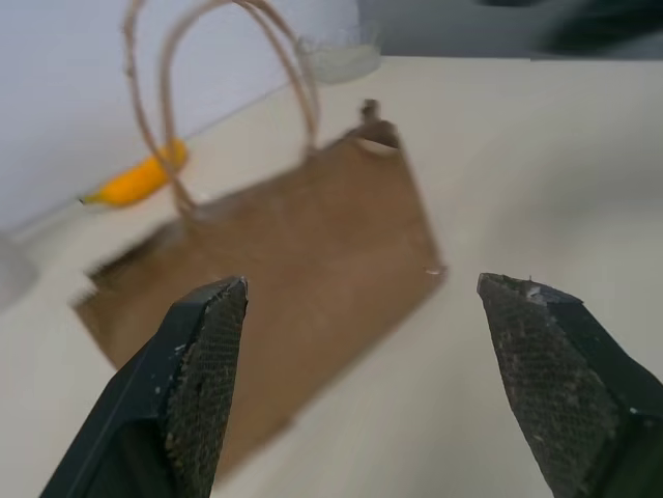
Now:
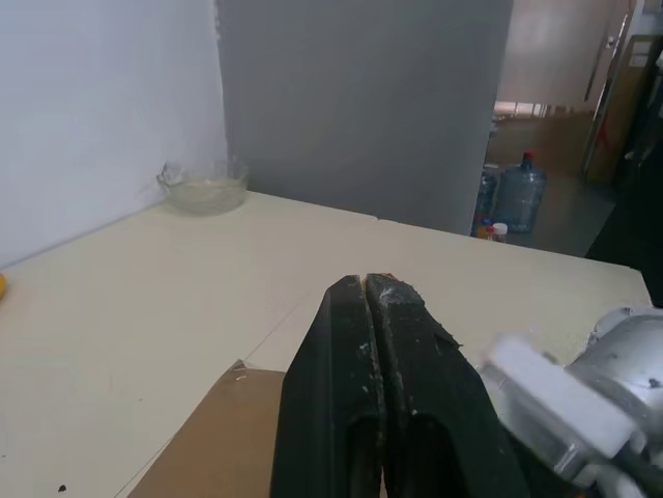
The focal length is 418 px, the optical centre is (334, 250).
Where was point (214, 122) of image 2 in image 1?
out of view
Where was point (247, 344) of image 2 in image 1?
hidden
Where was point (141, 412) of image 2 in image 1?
hidden
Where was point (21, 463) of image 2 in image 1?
hidden
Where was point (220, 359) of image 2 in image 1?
hidden
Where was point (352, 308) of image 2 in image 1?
on the gripper
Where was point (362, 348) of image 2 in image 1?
on the gripper
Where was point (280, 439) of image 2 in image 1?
on the gripper
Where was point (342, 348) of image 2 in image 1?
on the gripper
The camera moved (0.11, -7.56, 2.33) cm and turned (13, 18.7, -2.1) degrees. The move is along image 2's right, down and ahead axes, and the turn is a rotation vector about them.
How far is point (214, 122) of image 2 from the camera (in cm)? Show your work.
Same point in image 1: out of view, so can't triangulate
Depth by eye ≈ 97.0 cm
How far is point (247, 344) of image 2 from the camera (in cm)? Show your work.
Same point in image 1: hidden, so can't triangulate
Depth by eye ≈ 45.5 cm
